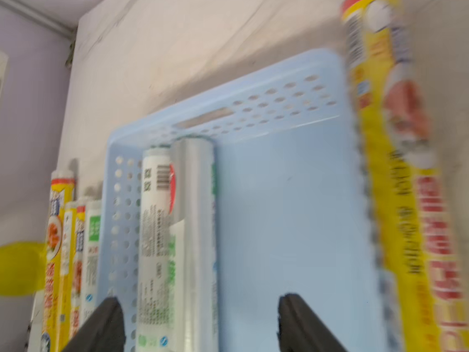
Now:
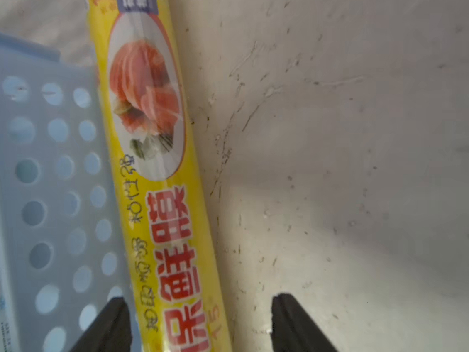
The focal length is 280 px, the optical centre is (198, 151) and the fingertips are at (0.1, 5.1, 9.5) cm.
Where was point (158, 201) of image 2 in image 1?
[425, 183]
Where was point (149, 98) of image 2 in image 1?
[413, 115]
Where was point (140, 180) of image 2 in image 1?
[409, 167]
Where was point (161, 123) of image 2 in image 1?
[422, 131]
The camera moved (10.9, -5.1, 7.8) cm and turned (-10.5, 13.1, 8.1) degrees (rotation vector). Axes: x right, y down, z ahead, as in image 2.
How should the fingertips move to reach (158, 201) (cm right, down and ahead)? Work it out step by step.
Same point in image 1: (425, 183)
Lens distortion: small
Without the rotation = (425, 183) rotated by (10.5, -13.1, -8.1) degrees = (334, 107)
Parallax in x = 334 - 158 = 176 px
Pixels from centre = 334 - 198 = 136 px
Depth = (focal length × move right - pixels from centre × move ahead) / parallax = (280 × 10.9 - 136 × 7.8) / 176 = (3052 - 1060.8) / 176 = 1991.2 / 176 = 11.3 cm
Right of the camera = (x - centre x) × depth / focal length = (158 - 198) × 11.3 / 280 = -1.6 cm
Down from the camera = (y - centre y) × depth / focal length = (201 - 151) × 11.3 / 280 = 2.0 cm
From the fingertips = (right, down, depth) - fingertips = (-1.6, 2.0, 11.3) - (0.1, 5.1, 9.5) = (-1.7, -3.1, 1.8) cm
Would the fingertips close on that exact spot? no
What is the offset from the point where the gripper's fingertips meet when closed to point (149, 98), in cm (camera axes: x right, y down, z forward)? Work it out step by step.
Same point in image 1: (413, 115)
Lens distortion: small
Without the rotation = (413, 115) rotated by (10.5, -13.1, -8.1) degrees = (323, 46)
Parallax in x = 323 - 149 = 174 px
Pixels from centre = 323 - 198 = 125 px
Depth = (focal length × move right - pixels from centre × move ahead) / parallax = (280 × 10.9 - 125 × 7.8) / 174 = (3052 - 975) / 174 = 2077 / 174 = 11.9 cm
Right of the camera ≈ -2.1 cm
Down from the camera ≈ -2.1 cm
From the fingertips = (right, down, depth) - fingertips = (-2.1, -2.1, 11.9) - (0.1, 5.1, 9.5) = (-2.2, -7.2, 2.4) cm
Would the fingertips close on that exact spot? no
